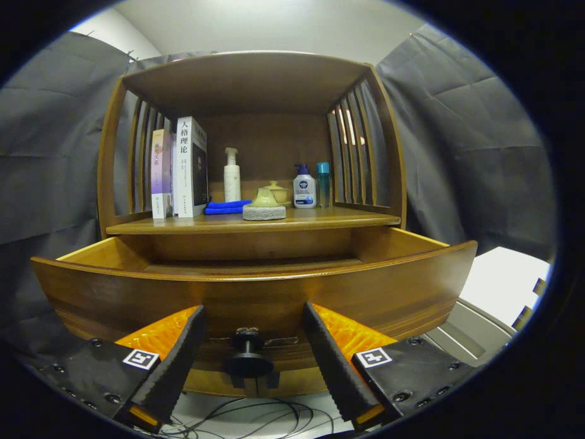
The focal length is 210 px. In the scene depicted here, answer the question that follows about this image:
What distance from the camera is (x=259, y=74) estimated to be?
34.9 cm

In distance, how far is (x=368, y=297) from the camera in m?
0.153

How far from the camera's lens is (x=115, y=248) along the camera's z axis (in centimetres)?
26.0

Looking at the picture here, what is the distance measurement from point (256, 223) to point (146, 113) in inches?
17.75

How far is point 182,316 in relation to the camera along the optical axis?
107 millimetres

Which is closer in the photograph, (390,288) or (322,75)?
(390,288)

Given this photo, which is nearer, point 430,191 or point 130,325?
point 130,325

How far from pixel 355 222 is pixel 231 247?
0.920 ft

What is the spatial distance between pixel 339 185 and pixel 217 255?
17.17 inches

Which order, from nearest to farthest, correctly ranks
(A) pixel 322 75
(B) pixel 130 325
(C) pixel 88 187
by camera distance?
(B) pixel 130 325 < (A) pixel 322 75 < (C) pixel 88 187

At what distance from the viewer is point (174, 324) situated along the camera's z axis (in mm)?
95

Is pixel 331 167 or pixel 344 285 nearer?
pixel 344 285

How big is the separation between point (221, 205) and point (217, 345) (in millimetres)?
385

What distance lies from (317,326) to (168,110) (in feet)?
2.229

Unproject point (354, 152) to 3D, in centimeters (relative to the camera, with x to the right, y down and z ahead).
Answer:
(17.2, -20.2, 51.0)

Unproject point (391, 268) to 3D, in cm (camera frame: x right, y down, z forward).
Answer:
(8.3, 4.4, 15.2)

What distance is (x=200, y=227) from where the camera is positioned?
29.1 cm

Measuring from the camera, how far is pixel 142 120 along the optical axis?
36.4 centimetres

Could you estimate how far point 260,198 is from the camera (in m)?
0.347

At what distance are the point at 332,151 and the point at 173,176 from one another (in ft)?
1.557

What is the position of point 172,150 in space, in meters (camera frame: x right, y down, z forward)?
(-0.282, -0.199, 0.414)

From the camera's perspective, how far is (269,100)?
507 mm

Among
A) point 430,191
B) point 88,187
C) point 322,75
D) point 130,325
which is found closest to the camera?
point 130,325
